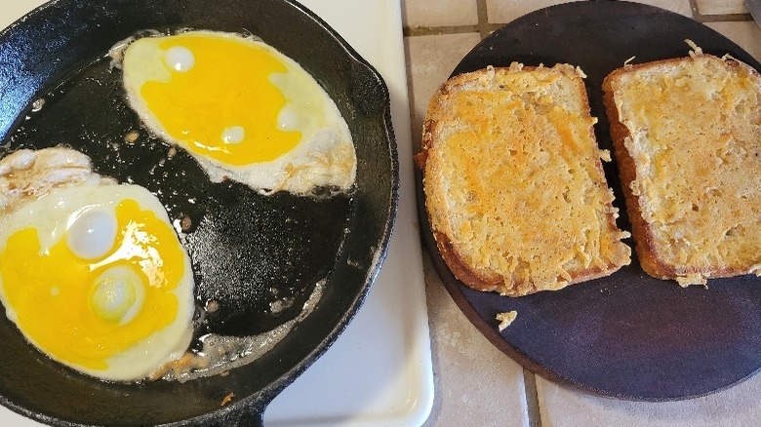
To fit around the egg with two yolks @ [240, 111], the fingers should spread 8 centimeters.
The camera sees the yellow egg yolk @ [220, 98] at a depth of 49 centimeters.
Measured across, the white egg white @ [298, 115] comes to 7 centimeters.
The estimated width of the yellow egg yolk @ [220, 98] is 7 centimeters.
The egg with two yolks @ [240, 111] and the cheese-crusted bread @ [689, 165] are 25 centimeters apart.
